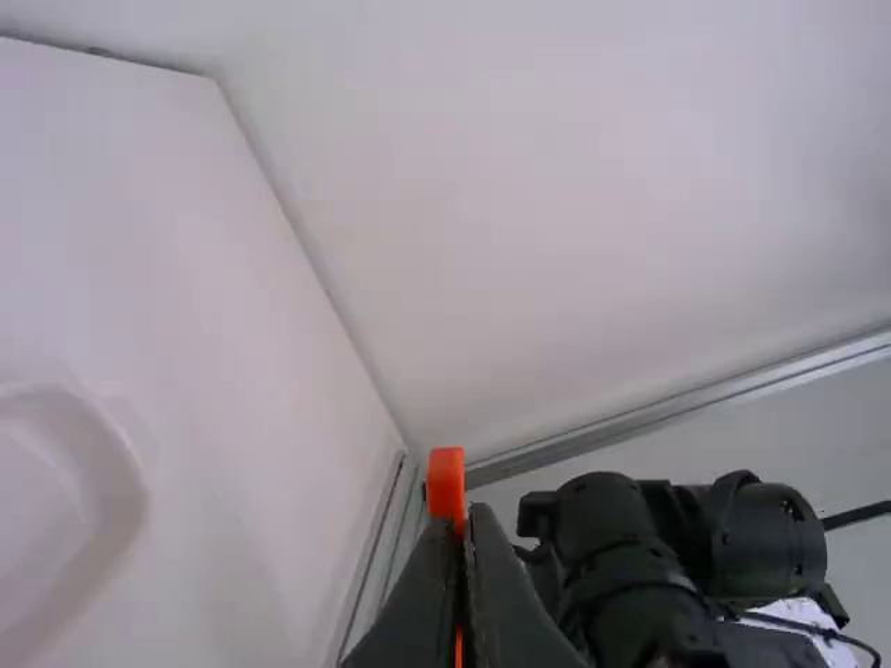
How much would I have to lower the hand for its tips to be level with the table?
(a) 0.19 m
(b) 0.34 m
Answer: b
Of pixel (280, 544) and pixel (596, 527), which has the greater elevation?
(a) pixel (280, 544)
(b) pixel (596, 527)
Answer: b
